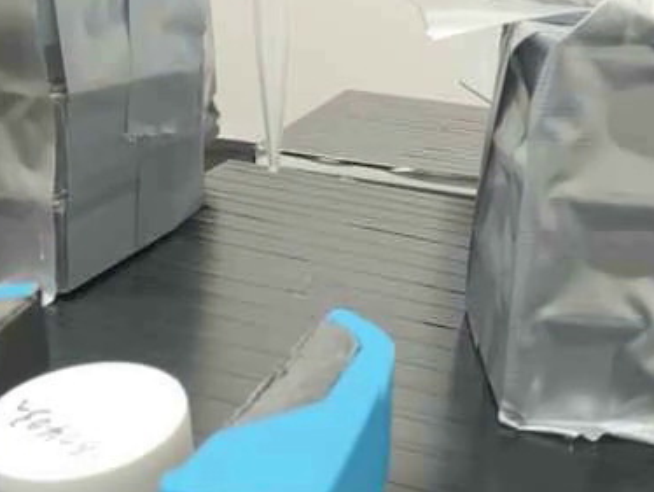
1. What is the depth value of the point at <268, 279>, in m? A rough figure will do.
Looks like 0.31 m.
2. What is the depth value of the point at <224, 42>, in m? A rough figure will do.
Looks like 1.17 m.
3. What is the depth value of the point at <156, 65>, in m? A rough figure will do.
Looks like 0.31 m.
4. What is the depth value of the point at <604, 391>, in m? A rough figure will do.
Looks like 0.22 m.
